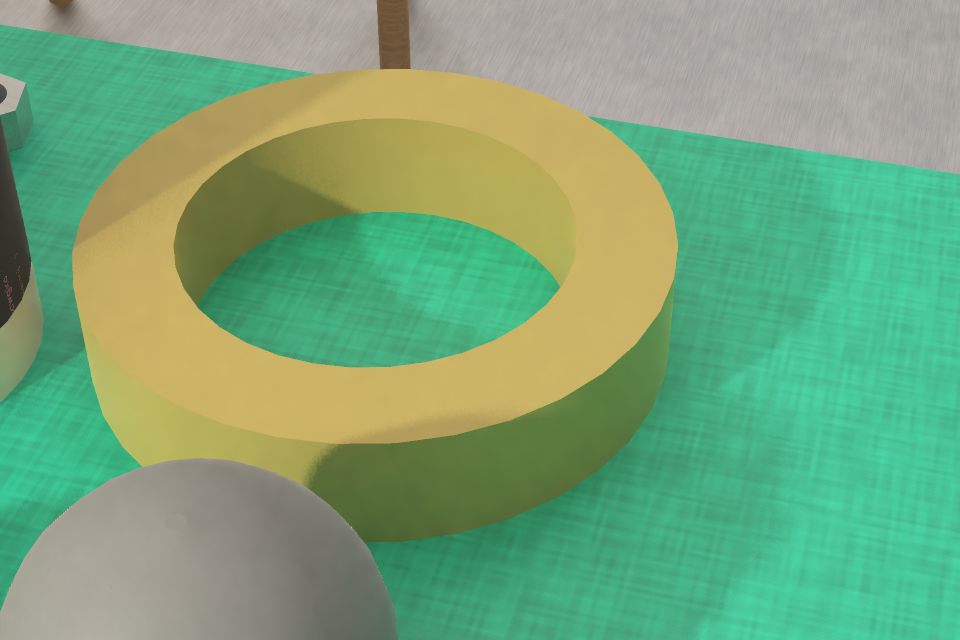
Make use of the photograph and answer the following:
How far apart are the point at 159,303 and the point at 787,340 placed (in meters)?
0.12

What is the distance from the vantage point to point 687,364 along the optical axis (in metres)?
0.34

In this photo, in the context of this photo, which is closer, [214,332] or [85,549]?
[85,549]

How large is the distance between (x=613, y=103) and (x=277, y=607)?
1.60 metres

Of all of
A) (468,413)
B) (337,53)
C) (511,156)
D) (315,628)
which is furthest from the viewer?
(337,53)

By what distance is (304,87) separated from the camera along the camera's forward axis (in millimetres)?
368

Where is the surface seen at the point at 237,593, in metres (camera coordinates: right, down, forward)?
(-0.031, 0.035, 0.225)

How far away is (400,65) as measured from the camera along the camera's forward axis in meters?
1.57

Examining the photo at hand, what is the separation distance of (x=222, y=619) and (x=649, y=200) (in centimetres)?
14.5

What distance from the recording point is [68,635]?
225mm

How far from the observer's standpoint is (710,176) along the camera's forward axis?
1.260 feet

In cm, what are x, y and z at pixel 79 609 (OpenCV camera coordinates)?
(-5.1, 3.7, 22.5)

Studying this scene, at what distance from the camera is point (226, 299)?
35.3cm

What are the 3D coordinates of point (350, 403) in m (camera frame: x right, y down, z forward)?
(-0.022, 0.014, 0.295)

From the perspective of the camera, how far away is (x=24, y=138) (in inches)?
15.50

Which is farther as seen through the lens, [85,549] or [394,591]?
[394,591]

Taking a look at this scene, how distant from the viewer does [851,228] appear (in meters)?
0.37

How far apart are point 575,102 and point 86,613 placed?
1603 millimetres

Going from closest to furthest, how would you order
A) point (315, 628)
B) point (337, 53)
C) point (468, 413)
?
point (315, 628) < point (468, 413) < point (337, 53)

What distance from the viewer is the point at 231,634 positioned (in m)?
0.22

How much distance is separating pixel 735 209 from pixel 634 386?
0.250ft

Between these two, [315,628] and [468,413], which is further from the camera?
[468,413]

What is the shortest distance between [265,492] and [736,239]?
158 millimetres
